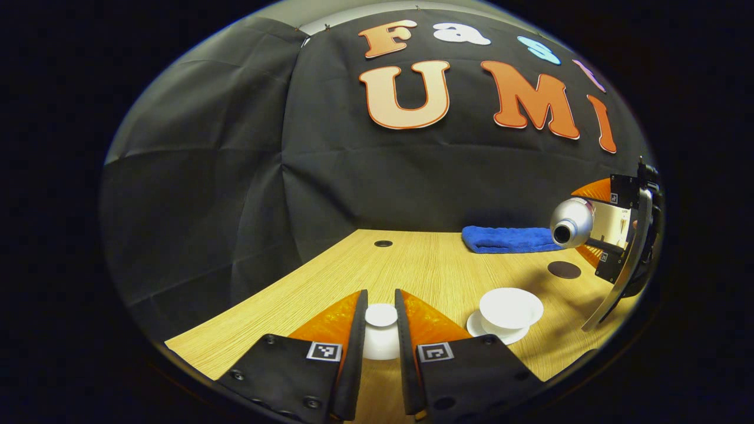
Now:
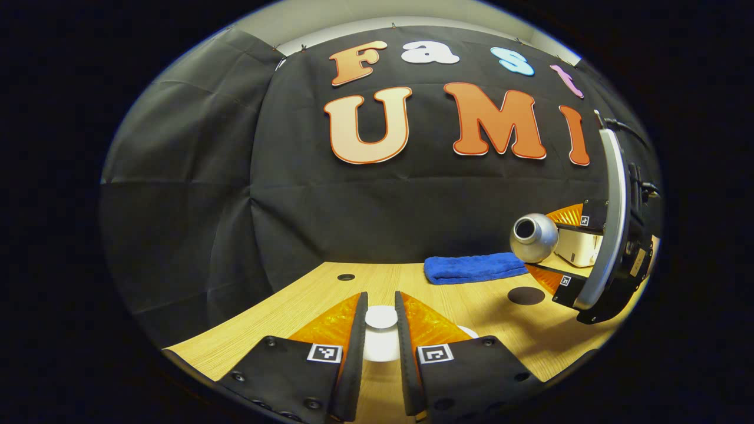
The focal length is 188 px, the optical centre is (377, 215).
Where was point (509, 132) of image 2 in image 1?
[546, 110]
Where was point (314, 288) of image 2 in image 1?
[351, 255]
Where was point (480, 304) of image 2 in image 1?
[522, 274]
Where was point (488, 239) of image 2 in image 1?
[524, 213]
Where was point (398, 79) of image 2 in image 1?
[433, 54]
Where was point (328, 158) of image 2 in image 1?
[365, 123]
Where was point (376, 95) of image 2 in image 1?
[413, 67]
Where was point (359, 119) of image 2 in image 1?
[397, 87]
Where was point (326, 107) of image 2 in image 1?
[361, 76]
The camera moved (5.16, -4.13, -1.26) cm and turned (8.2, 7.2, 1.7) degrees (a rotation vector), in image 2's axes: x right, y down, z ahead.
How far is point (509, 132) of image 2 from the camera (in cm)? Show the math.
Match in image 1: (546, 110)
Lens distortion: too large to triangulate
Depth ~ 46.2 cm
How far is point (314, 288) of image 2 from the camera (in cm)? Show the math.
Match in image 1: (351, 255)
Lens distortion: too large to triangulate
Depth ~ 47.5 cm
